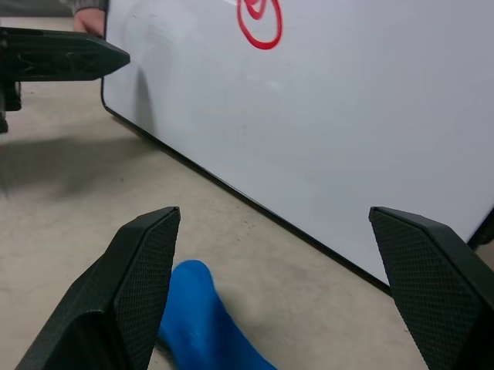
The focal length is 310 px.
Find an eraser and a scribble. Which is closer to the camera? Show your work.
Eraser: at (201, 316), depth ~ 12.5 cm
Scribble: at (262, 23), depth ~ 16.9 cm
Compare the depths: 12.5 < 16.9
Closer: eraser
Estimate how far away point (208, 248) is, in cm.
18.0
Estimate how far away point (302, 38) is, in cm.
15.9
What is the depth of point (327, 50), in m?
0.154
